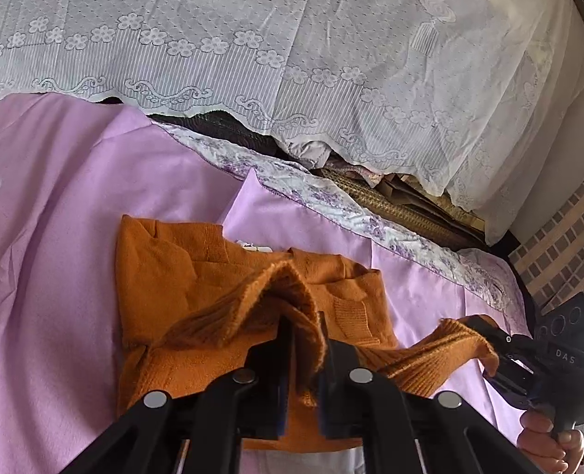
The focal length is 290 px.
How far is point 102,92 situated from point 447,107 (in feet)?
2.411

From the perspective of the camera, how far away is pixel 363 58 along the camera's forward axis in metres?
0.476

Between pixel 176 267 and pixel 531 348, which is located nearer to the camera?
pixel 531 348

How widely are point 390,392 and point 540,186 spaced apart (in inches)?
42.86

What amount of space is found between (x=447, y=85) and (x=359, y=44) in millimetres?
219

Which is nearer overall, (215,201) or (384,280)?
(215,201)

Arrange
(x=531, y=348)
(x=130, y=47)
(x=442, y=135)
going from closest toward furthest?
(x=531, y=348) < (x=130, y=47) < (x=442, y=135)

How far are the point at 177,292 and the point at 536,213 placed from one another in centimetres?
107.2

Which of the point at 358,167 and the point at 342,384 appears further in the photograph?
the point at 358,167

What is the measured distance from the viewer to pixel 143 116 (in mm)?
406

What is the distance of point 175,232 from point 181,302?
3.32 inches

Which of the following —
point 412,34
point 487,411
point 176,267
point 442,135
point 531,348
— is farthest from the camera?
point 442,135

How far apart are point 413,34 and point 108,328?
26.82 inches

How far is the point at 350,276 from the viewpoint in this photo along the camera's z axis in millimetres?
387

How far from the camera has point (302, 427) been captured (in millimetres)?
123

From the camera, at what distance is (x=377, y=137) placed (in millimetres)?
573

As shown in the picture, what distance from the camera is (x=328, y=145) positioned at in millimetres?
592

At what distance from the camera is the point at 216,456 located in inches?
1.88

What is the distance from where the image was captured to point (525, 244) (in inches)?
27.26

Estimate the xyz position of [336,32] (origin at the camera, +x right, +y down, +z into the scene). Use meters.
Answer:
(0.082, -0.399, 0.442)

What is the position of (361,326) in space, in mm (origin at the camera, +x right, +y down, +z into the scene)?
(84, 108, 326)

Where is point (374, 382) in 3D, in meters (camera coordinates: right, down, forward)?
(0.024, 0.043, 0.073)

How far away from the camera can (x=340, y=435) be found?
6.6cm
